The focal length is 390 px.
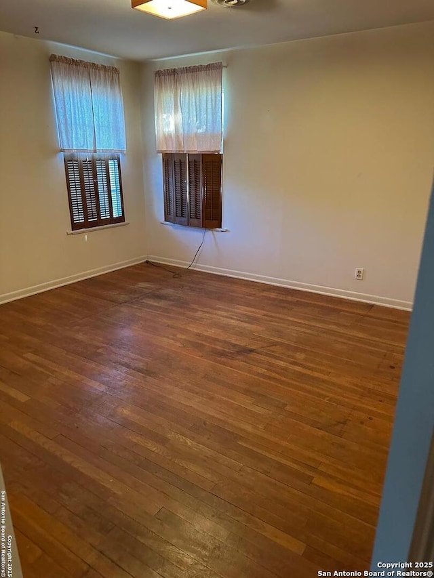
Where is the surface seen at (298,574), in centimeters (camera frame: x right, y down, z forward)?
(31, 107, 149)

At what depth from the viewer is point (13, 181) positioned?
4090 millimetres

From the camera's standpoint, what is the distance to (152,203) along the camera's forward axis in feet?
18.4

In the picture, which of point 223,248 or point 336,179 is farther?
point 223,248

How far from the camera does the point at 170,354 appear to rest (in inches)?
123

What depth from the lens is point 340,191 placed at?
4.15 m

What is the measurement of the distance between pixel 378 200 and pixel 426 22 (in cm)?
152

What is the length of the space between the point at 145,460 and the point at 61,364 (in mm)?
1267

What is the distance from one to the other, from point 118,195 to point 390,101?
3.35m

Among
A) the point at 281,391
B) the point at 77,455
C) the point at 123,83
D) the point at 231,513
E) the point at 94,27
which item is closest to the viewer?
the point at 231,513

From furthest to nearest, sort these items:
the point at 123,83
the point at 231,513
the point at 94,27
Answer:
the point at 123,83, the point at 94,27, the point at 231,513

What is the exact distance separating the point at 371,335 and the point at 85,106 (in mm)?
3938

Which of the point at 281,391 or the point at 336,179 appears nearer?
the point at 281,391

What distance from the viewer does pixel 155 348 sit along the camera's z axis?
3.23 metres

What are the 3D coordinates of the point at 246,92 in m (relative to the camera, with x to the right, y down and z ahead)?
(0.33, -2.20, 4.42)

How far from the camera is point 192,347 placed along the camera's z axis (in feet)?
10.7

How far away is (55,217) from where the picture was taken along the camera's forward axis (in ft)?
15.0

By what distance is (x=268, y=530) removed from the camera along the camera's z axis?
1.66 m

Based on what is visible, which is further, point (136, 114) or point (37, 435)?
point (136, 114)

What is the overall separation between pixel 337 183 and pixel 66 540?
3.82m

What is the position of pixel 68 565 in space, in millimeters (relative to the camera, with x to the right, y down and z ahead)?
(-572, 1064, 1518)

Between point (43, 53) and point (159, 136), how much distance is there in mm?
1544

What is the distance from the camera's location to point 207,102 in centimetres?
461
